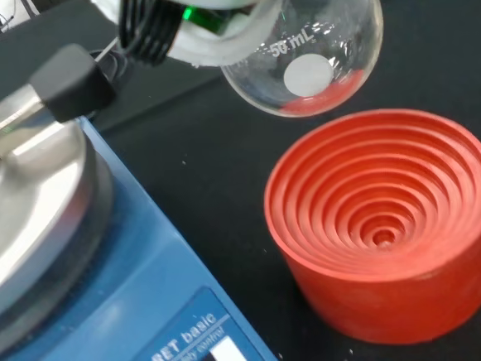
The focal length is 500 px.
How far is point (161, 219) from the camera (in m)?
0.233
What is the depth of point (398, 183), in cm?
24.4
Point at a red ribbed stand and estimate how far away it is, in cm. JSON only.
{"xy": [375, 199], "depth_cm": 25.0}
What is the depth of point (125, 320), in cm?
20.2
